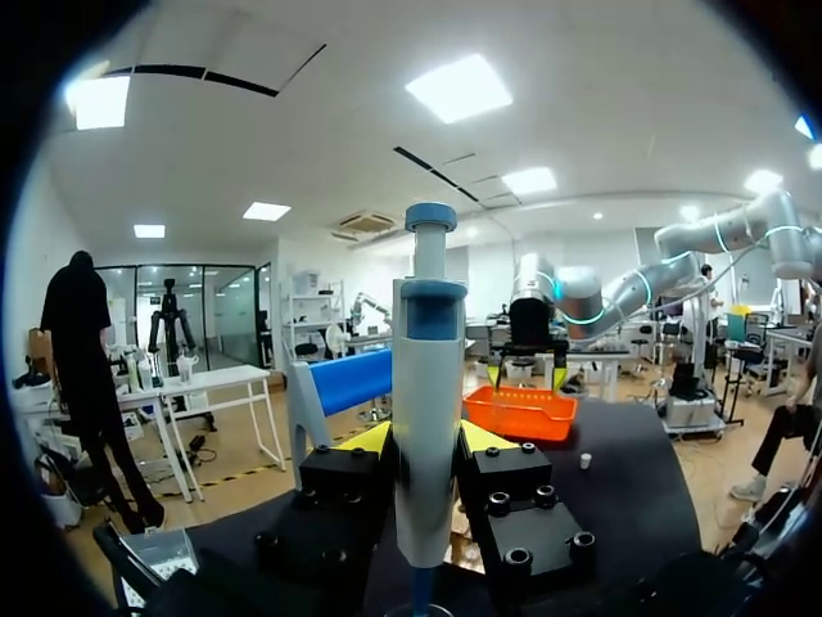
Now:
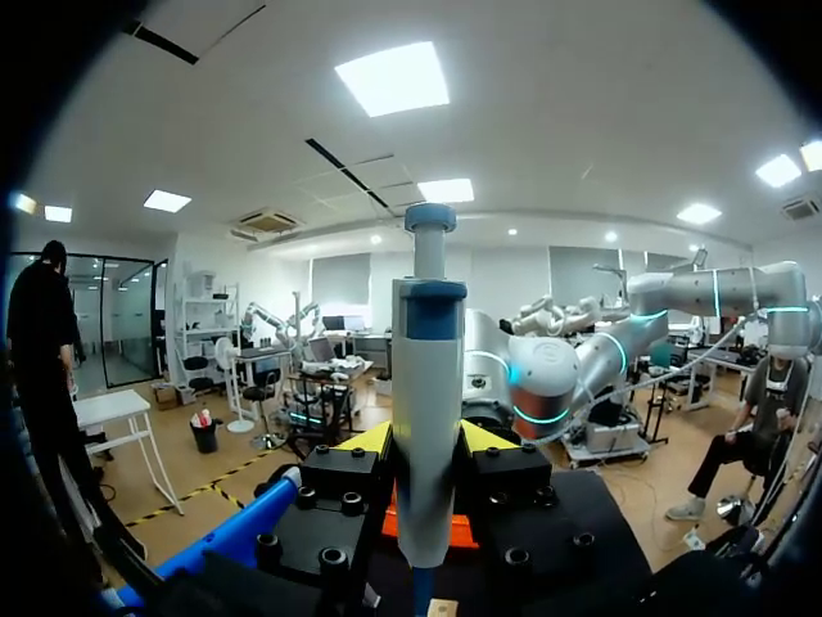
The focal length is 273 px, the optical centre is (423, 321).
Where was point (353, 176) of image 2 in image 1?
[442, 176]
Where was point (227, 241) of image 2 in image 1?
[329, 242]
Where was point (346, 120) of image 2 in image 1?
[426, 127]
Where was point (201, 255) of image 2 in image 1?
[303, 256]
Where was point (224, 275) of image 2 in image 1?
[328, 273]
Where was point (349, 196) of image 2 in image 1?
[441, 193]
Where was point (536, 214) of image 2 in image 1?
[615, 195]
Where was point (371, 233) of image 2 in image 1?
[467, 226]
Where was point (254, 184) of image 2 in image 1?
[351, 190]
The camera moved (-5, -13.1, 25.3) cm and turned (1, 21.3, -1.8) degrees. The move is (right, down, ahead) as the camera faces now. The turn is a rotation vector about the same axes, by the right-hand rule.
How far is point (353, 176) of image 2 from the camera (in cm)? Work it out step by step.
In image 1: (442, 176)
Lens distortion: too large to triangulate
Depth by eye ≈ 248.8 cm
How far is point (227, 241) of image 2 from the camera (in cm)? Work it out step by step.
In image 1: (329, 242)
Lens distortion: too large to triangulate
Depth by eye ≈ 399.0 cm
